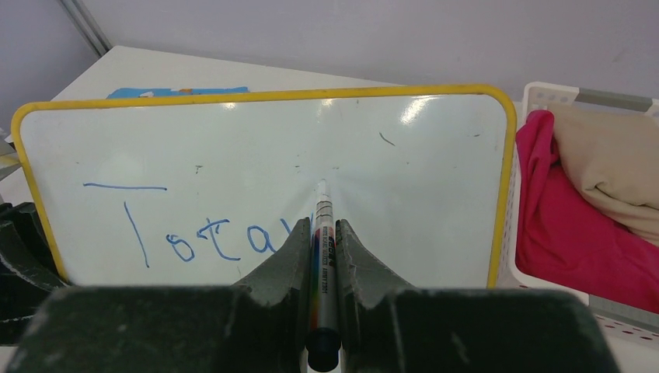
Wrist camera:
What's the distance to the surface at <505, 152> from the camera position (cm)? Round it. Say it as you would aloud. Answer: twenty-two centimetres
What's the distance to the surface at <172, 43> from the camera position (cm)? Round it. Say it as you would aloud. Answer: seventy centimetres
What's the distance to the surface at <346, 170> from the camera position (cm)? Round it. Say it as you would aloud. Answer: twenty-two centimetres
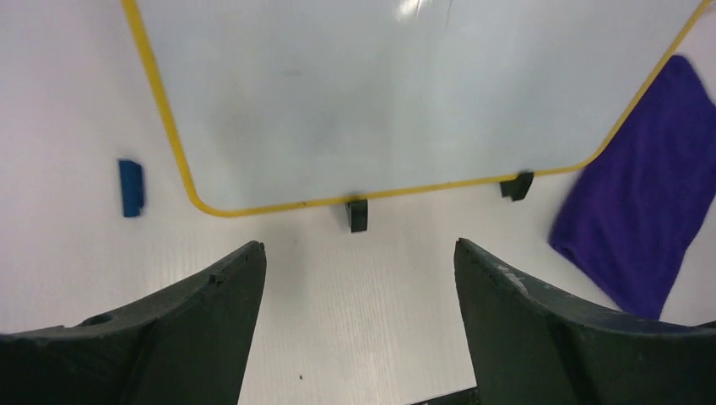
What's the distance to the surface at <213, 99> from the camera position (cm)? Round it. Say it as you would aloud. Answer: twenty centimetres
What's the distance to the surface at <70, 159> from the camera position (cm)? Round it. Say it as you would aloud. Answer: twenty-six centimetres
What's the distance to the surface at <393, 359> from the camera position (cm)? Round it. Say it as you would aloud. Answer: twenty-nine centimetres
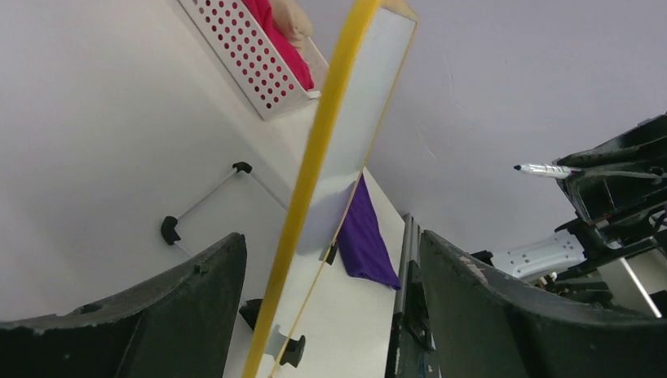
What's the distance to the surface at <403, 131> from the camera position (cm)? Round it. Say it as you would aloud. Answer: eighty-five centimetres
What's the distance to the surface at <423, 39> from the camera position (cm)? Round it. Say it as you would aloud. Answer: seventy-six centimetres
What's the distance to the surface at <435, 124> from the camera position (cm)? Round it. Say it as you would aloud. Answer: eighty-two centimetres
